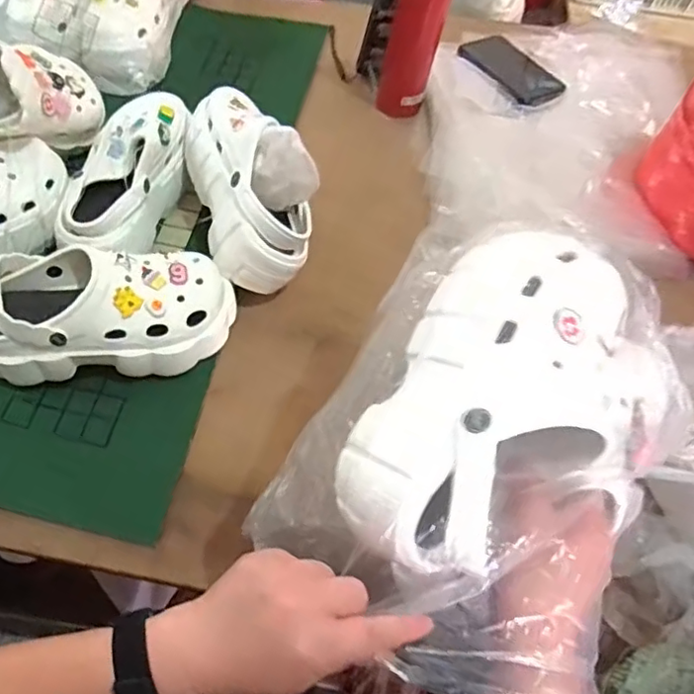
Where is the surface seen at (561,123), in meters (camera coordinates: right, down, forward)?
(0.254, -0.273, 0.860)

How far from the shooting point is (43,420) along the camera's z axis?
0.542m

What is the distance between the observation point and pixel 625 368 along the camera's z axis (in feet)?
1.476

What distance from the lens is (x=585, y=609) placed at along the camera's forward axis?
0.371 metres

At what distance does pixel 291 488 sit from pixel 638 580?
32.7cm

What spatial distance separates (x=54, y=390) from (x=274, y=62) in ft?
1.982

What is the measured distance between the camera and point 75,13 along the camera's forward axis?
81.1cm

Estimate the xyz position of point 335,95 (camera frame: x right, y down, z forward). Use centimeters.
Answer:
(-3.1, -34.6, 89.8)

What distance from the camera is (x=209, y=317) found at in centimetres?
58.1

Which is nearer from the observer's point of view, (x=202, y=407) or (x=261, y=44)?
(x=202, y=407)

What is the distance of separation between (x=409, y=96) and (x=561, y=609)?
697mm

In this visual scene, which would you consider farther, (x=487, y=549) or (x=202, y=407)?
(x=202, y=407)

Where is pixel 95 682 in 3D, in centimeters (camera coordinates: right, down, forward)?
(-15.2, 20.3, 30.9)

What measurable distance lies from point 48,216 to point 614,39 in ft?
2.545

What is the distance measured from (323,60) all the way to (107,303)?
0.573 meters

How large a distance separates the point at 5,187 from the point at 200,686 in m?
0.551

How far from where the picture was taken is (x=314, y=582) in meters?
0.332

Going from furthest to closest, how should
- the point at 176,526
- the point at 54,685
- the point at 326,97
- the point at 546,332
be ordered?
the point at 326,97, the point at 176,526, the point at 546,332, the point at 54,685

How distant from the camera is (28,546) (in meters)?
0.484

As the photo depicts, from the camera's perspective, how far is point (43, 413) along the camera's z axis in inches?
21.46

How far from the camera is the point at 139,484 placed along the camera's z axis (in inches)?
20.65

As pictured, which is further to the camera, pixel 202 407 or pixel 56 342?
pixel 202 407

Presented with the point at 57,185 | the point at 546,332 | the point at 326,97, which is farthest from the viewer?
the point at 326,97
